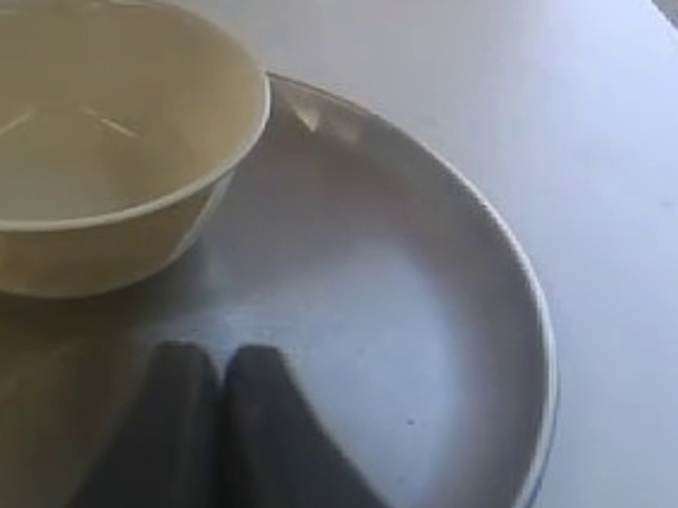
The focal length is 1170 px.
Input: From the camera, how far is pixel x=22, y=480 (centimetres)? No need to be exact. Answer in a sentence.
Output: It's 31 cm away.
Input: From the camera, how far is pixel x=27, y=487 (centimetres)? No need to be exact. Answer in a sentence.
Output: It's 31 cm away.
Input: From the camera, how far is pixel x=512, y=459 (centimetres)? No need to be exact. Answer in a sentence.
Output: It's 33 cm away.
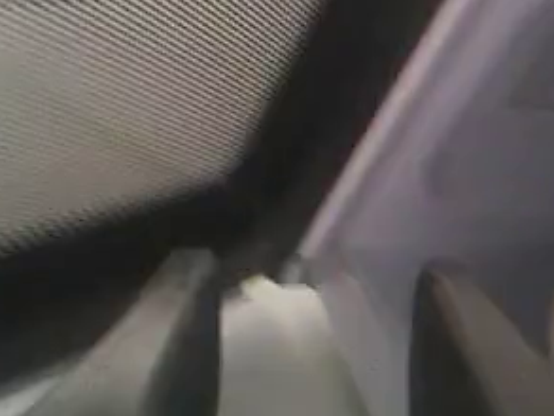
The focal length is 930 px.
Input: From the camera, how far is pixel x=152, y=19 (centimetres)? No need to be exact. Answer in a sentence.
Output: It's 28 cm away.
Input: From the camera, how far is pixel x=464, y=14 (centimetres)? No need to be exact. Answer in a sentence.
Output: It's 32 cm away.
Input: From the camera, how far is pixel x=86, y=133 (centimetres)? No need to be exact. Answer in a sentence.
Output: It's 31 cm away.
